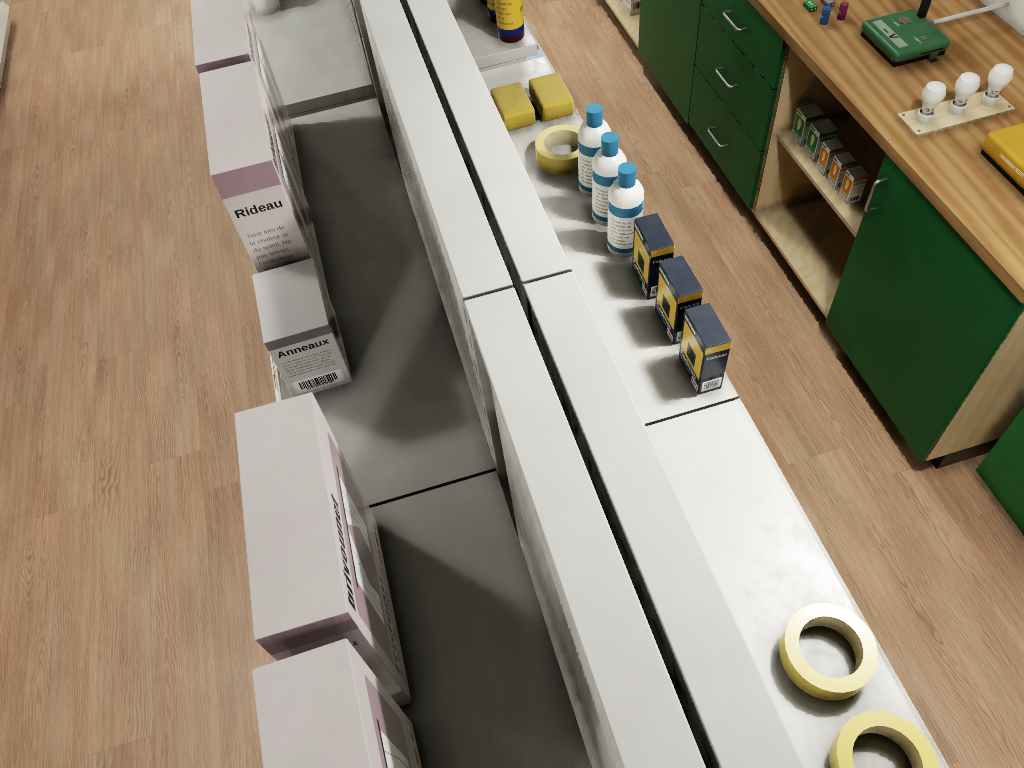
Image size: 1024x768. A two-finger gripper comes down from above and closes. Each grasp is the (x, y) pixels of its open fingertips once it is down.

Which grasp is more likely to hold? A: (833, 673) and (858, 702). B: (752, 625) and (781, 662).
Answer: A

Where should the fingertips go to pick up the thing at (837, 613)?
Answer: [[842, 667], [872, 690]]

